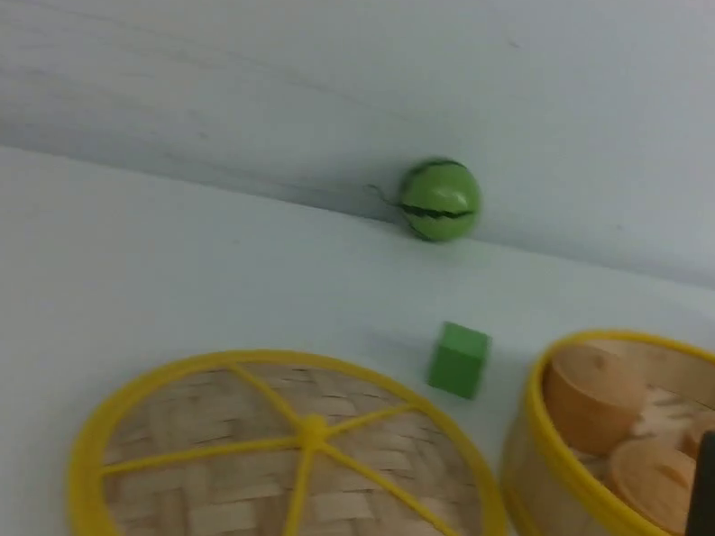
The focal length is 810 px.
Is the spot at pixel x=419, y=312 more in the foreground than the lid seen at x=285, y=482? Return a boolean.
False
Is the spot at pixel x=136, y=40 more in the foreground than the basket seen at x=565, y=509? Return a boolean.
False
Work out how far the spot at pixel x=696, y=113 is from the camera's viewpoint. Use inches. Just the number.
29.4
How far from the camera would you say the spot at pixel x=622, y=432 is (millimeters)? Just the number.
455
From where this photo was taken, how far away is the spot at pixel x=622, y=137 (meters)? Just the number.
0.759
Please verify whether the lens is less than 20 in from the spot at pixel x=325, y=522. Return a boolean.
True
